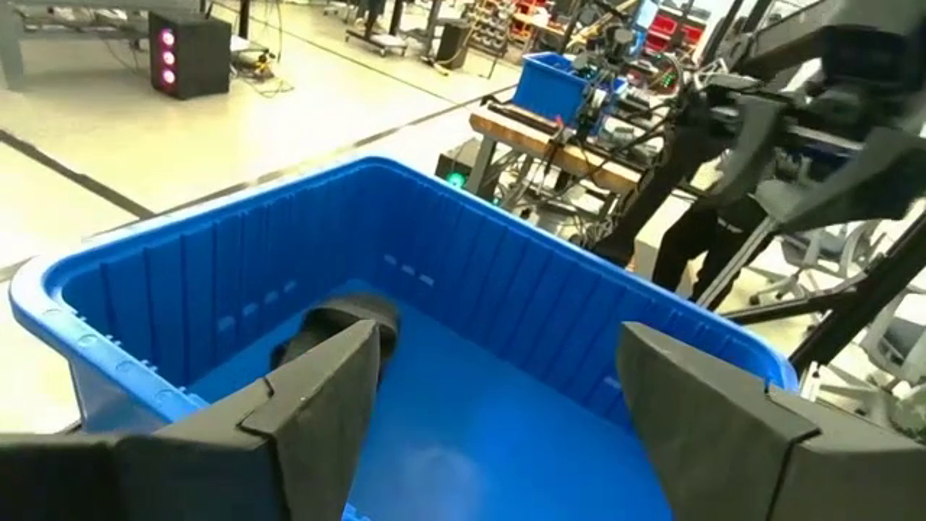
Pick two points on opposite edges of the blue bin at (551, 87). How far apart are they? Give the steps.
Actual size ≈ 27.8 cm
Opposite edges: (521, 77), (582, 95)
Size in pixels = √((582 − 521)² + (95 − 77)²) = 64 px
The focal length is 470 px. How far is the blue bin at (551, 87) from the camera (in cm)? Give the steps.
Distance from the camera = focal length × actual size / size in pixels = 470 × 27.8 / 64 = 204.2 cm
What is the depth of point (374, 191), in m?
0.641
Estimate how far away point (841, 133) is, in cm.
31.1
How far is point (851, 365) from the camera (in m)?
2.450
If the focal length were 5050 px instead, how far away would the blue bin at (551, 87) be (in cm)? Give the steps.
Distance from the camera = focal length × actual size / size in pixels = 5050 × 27.8 / 64 = 2193.6 cm
